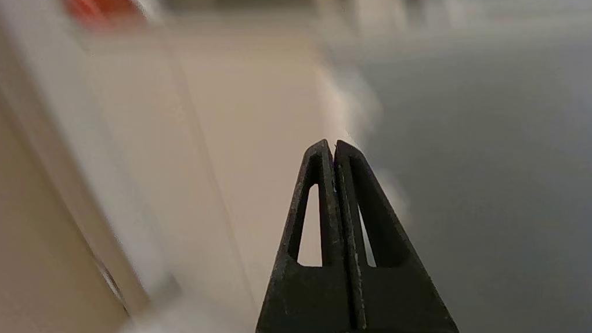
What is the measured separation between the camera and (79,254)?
4.222 ft

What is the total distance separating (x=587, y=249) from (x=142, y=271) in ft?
4.785

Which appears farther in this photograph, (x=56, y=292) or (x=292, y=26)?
(x=56, y=292)

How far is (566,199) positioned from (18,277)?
1.376 metres

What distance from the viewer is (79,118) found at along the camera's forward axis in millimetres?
1208

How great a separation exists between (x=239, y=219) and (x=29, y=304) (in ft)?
2.512

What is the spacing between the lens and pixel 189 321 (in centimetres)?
151.2

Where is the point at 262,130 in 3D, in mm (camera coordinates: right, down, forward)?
(-67, -72, 764)

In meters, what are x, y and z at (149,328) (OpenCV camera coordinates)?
(-0.582, 0.647, 1.517)

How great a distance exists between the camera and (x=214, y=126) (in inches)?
33.34

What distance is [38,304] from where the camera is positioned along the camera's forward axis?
47.32 inches

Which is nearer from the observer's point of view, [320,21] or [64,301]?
[320,21]

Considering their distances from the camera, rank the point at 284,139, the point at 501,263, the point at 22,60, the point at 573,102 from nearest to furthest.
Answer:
the point at 573,102 < the point at 501,263 < the point at 284,139 < the point at 22,60

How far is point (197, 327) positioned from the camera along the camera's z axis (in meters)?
1.484

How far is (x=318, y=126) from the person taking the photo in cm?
67.4

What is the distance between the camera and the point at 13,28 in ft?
3.397

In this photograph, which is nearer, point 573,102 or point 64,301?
point 573,102

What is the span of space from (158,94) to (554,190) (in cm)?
81.6

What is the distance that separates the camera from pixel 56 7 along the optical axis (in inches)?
41.90

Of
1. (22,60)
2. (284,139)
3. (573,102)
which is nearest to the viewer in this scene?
(573,102)

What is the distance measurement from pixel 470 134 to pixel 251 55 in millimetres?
411

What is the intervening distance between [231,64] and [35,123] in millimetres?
754

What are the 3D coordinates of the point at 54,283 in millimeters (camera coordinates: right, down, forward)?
(-781, 378, 1233)
